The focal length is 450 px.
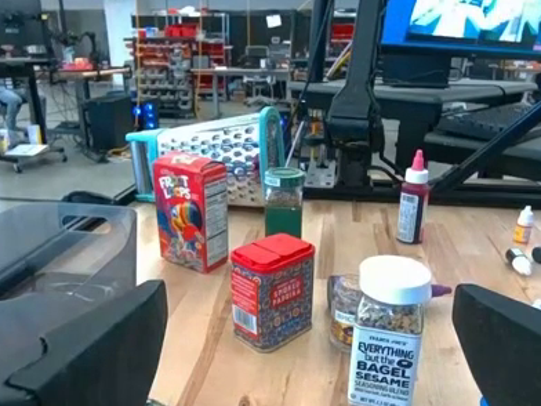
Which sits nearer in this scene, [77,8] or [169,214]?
[169,214]

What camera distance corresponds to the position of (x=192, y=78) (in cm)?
408.9

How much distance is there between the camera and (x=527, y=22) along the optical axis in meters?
1.175

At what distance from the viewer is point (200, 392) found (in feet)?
1.167

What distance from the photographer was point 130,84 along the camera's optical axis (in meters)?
4.044

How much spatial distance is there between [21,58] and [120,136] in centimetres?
91.9

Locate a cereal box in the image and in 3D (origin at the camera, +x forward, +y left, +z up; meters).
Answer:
[192, 210], at (0.517, 0.090, -0.009)

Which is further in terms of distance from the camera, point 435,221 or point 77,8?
point 77,8

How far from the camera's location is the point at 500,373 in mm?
88

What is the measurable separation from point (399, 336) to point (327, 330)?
0.138m

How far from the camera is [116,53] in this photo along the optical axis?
4082 millimetres

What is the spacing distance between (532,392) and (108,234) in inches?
19.31

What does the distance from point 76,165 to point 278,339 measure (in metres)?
3.139

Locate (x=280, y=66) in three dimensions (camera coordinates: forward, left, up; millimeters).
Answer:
(4043, -92, 1210)

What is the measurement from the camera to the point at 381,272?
0.996 feet

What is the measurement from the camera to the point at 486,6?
1097 mm

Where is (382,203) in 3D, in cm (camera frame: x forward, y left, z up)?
(75.3, -18.9, -0.2)

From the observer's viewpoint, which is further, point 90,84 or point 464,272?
point 90,84

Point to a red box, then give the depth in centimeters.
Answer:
(271, 290), 37.8 centimeters

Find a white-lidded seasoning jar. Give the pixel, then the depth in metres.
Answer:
[385, 334], 0.299 metres
